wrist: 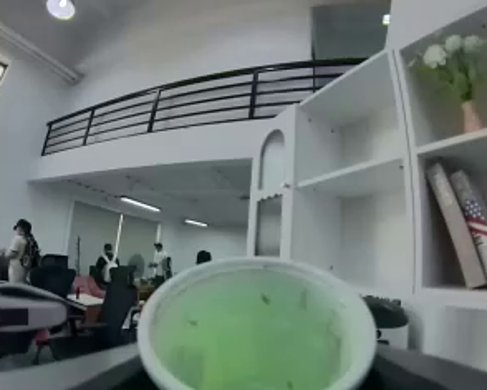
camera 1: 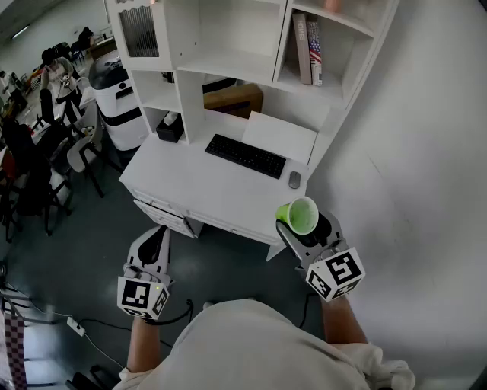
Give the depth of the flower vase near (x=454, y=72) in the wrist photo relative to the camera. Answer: about 0.45 m
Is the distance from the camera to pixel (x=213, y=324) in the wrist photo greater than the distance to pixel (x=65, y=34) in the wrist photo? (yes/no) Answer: no
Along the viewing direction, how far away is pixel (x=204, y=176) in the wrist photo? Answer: about 3.92 m
